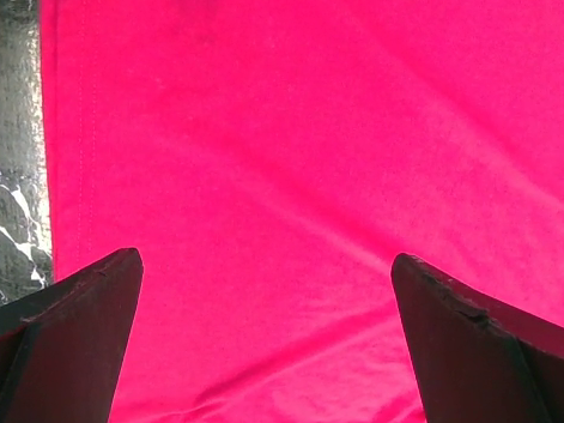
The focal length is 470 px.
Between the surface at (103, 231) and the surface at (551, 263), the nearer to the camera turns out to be the surface at (103, 231).
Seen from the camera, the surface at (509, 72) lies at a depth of 30 cm.
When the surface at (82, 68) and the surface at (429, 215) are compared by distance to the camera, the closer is the surface at (82, 68).
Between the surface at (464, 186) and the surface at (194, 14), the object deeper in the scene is the surface at (464, 186).
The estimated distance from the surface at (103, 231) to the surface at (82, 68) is 10 cm.
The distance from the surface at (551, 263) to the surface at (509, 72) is 18 cm.
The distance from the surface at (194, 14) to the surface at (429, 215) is 21 cm.
